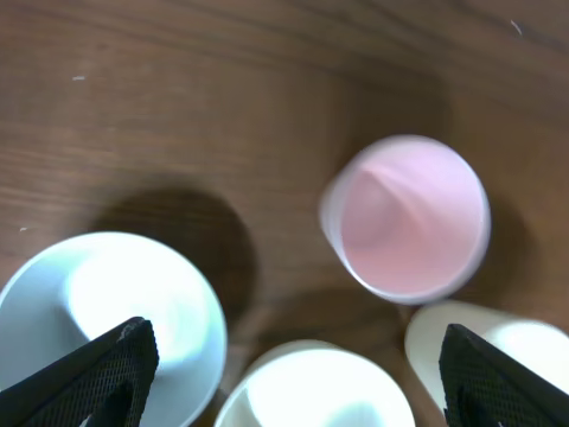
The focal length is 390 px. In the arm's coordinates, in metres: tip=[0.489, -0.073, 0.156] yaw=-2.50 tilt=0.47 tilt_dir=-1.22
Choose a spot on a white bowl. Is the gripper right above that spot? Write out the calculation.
White bowl: pixel (104, 278)
Going straight down, the gripper lands at: (257, 268)
Gap right in the picture ~ -0.096 m
Gap up in the picture ~ -0.005 m
Picture right, in the arm's axes = (cos(yaw), sin(yaw)) = (cos(-2.50), sin(-2.50)) = (-0.801, -0.598)
Picture up, in the arm's axes = (-sin(yaw), cos(yaw)) = (0.598, -0.801)
Move = gap right * picture right + gap up * picture up = -0.096 * (-0.801, -0.598) + (-0.005) * (0.598, -0.801) = (0.074, 0.061) m
New position = tip + move = (0.489, -0.073) + (0.074, 0.061) = (0.563, -0.012) m
Length of the move = sqrt(0.074**2 + 0.061**2) = 0.096 m
Lined up (within 0.02 m)? 0.096 >= 0.02, so no
